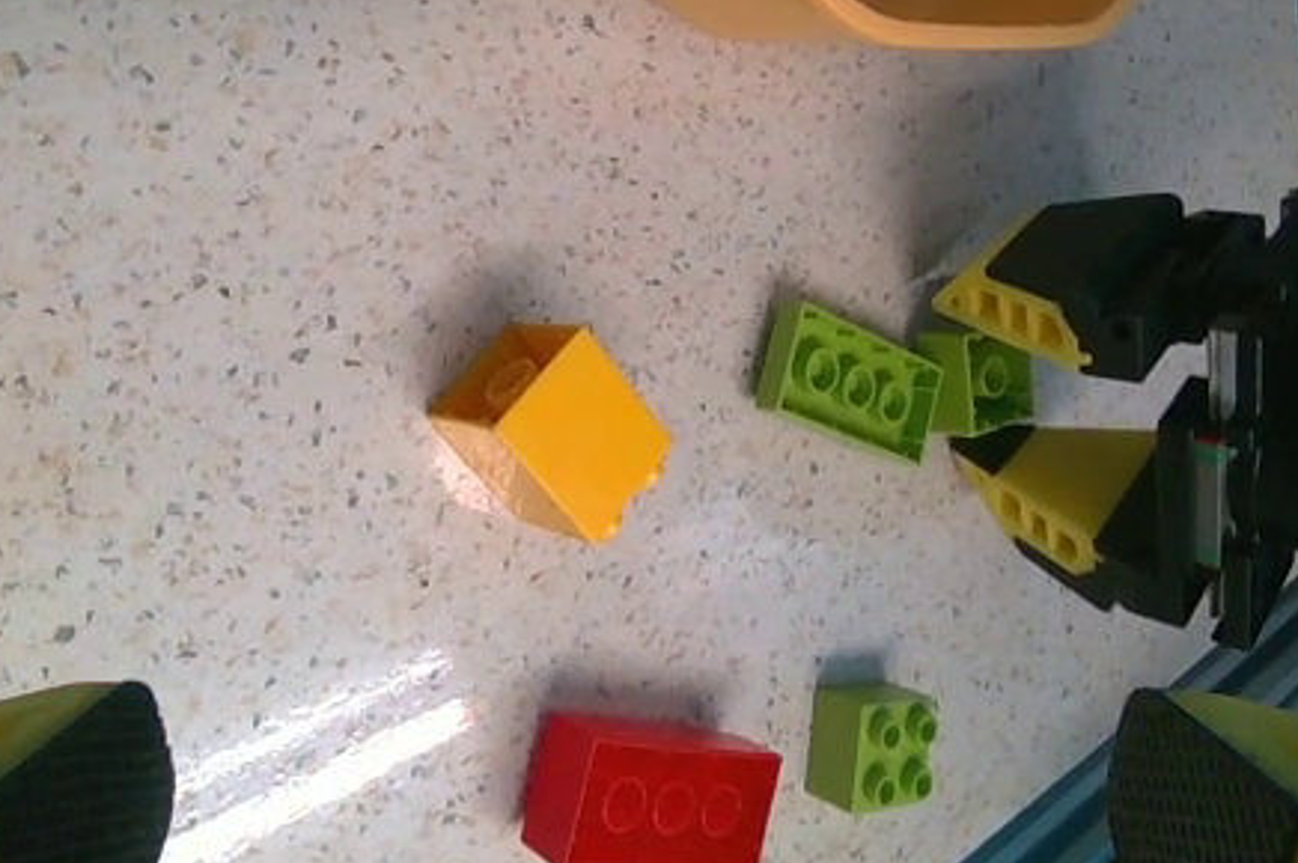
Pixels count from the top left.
Q1. A horizontal scan of the image sees the small light green lego at <870, 748> before the red lego at <632, 799>. At which edge, left or right, does the scan finish?
A1. left

Q2. Which way would a fan aimed from the yellow square lego at <552, 427> at the small light green lego at <870, 748> push the air, right or left as seen by the camera?
A2. right

Q3. Turn the image upside down: which of the yellow square lego at <552, 427> or the red lego at <632, 799> would now appear higher?
A3. the red lego

Q4. If the picture loses rows of pixels from its top, does the red lego at <632, 799> outlast the yellow square lego at <552, 427>?
A4. yes

